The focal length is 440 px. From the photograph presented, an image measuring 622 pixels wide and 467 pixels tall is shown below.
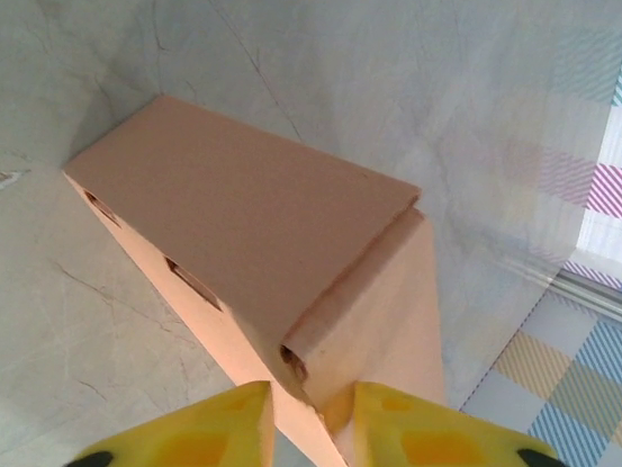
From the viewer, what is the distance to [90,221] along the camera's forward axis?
14.4 cm

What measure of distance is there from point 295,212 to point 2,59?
0.089 meters

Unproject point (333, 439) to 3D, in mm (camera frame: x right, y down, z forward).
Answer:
(5, 43, 90)

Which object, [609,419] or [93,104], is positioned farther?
[609,419]

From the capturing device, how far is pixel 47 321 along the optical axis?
0.483 feet

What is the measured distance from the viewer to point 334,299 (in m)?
0.077

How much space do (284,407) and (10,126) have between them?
0.104 m

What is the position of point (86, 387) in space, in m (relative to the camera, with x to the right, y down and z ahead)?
(-0.087, 0.060, 0.168)

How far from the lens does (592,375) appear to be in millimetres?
672

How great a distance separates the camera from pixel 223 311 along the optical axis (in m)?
0.085

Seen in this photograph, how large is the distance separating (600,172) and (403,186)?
0.643m

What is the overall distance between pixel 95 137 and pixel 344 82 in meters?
0.113

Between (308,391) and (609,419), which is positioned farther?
(609,419)

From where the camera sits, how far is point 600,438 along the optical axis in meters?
0.613

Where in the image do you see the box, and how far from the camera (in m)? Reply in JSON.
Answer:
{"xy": [248, 226], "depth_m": 0.090}

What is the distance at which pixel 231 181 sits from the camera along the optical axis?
102 millimetres

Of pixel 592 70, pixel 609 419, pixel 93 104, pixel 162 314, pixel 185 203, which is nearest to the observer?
pixel 185 203

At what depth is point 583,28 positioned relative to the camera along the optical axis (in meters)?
0.378
